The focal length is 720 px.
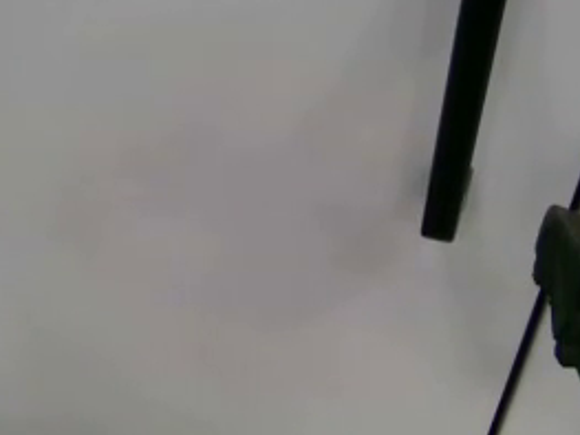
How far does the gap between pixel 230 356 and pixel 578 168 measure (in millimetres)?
174

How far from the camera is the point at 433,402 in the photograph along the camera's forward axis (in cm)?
30.3

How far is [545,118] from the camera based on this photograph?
0.221 meters

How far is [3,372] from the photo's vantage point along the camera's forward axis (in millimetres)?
409

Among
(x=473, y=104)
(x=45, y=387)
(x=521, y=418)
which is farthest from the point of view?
(x=45, y=387)

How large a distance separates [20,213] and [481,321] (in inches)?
8.07

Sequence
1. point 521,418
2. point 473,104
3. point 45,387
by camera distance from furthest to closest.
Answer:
point 45,387
point 521,418
point 473,104

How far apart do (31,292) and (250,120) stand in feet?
0.557

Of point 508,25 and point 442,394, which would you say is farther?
point 442,394

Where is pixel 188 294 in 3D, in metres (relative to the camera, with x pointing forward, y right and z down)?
(0.318, -0.046, 0.035)

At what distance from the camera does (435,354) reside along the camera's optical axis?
0.943 feet

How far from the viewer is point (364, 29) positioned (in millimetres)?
225

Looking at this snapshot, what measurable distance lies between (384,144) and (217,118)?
6.0 centimetres

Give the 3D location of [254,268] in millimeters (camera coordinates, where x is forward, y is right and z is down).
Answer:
(296, -15, 21)

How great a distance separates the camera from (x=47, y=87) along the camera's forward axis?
0.277m

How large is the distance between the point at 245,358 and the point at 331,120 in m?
0.132

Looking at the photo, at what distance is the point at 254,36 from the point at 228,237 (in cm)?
8.7

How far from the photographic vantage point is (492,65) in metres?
0.217

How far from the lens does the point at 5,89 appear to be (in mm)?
283

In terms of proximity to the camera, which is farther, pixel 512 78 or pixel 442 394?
pixel 442 394

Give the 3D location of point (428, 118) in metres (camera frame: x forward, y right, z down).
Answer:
(0.235, 0.043, -0.031)

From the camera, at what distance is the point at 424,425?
0.311 m

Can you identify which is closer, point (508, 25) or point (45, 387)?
point (508, 25)
